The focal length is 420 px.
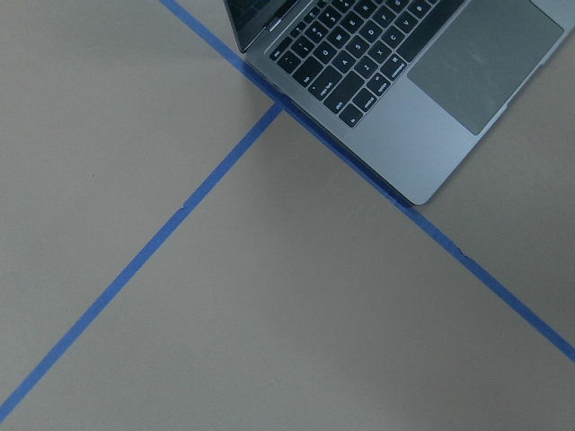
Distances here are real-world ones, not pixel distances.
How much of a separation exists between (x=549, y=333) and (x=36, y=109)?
505 millimetres

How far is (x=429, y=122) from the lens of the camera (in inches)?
14.98

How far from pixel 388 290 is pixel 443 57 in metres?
0.220

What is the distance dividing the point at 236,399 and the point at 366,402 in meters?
0.113

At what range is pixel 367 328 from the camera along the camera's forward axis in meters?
0.371

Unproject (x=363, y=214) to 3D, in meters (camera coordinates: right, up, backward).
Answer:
(0.069, 0.003, -0.377)

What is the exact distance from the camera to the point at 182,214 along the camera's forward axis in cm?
37.2

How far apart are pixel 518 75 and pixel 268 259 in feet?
0.943

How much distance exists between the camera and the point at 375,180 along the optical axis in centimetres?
37.9

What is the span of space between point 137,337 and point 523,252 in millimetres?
353

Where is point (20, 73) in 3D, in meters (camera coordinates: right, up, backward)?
(-0.242, 0.131, -0.376)

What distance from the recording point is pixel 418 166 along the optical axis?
377 mm

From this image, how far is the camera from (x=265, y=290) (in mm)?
370

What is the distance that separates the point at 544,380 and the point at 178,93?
1.374ft

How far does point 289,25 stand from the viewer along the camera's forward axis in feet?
1.255

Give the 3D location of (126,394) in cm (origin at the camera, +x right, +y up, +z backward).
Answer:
(-14.0, -15.4, -36.1)

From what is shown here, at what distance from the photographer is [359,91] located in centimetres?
38.0

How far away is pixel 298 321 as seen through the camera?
36.9 centimetres
